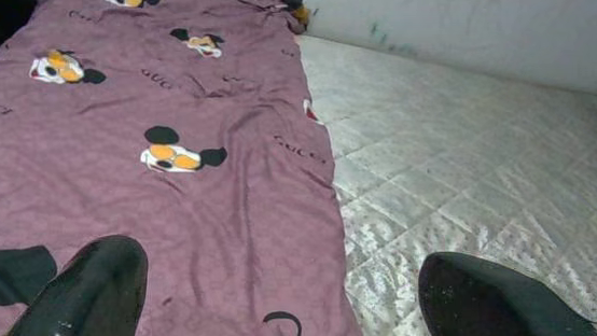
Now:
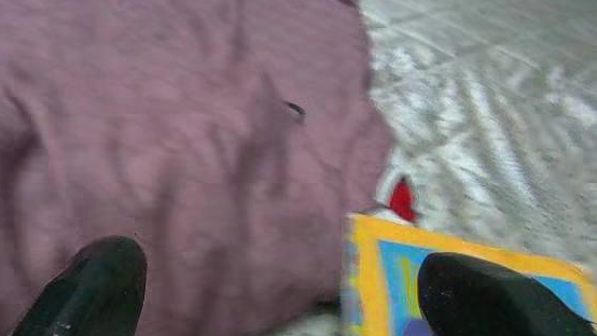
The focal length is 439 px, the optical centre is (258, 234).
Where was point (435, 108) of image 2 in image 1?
[393, 286]
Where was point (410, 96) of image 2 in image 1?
[375, 275]
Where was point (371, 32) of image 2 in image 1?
[344, 210]
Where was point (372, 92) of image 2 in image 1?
[347, 278]
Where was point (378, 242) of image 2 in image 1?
out of view
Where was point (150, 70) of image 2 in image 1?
out of view
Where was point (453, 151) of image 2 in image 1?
[405, 330]
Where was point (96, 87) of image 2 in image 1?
out of view
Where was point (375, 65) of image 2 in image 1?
[348, 247]
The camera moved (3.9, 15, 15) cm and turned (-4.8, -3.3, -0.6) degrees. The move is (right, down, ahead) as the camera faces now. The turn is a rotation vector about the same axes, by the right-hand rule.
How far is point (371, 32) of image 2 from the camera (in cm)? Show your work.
In image 1: (344, 210)
Lens distortion: small
Without the rotation = (344, 210) rotated by (4.8, 3.3, 0.6) degrees = (372, 173)
Parallax in y = 173 - 32 = 141 px
Pixels from centre = 173 - 234 = -61 px
Depth = (focal length · move down - pixels from centre · move ahead) / parallax = (439 · 15 - (-61) · 15) / 141 = (6585 - (-915)) / 141 = 7500 / 141 = 53.2 cm
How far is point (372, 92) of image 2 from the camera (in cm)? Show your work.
In image 1: (347, 278)
Lens distortion: small
Without the rotation = (347, 278) rotated by (4.8, 3.3, 0.6) degrees = (373, 242)
Parallax in y = 242 - 92 = 150 px
Pixels from centre = 242 - 234 = 8 px
Depth = (focal length · move down - pixels from centre · move ahead) / parallax = (439 · 15 - 8 · 15) / 150 = (6585 - 120) / 150 = 6465 / 150 = 43.1 cm
